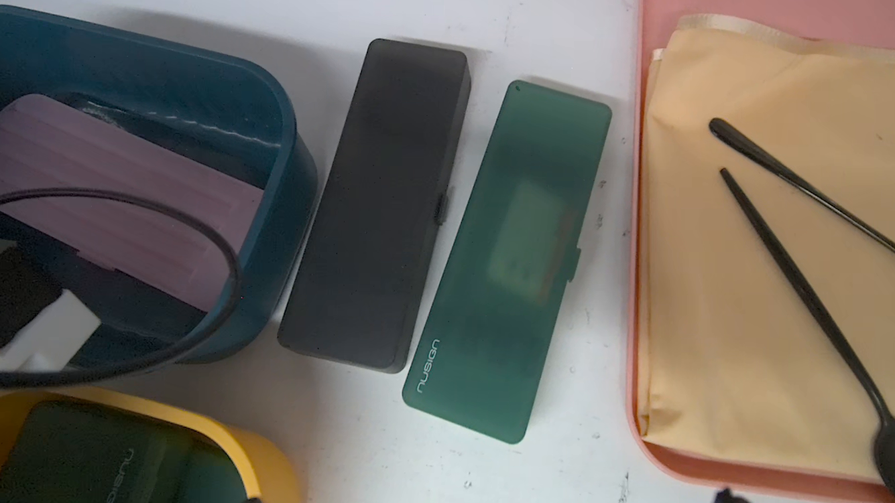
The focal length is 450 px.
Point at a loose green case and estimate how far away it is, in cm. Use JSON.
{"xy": [506, 262], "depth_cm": 25.9}
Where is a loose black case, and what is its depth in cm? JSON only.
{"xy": [382, 205], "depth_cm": 26.8}
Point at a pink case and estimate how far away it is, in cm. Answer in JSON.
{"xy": [143, 163], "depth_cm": 28.1}
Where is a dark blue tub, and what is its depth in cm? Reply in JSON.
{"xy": [87, 41], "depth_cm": 27.4}
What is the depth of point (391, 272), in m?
0.257
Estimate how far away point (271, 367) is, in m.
0.268
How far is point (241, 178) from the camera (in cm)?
29.5
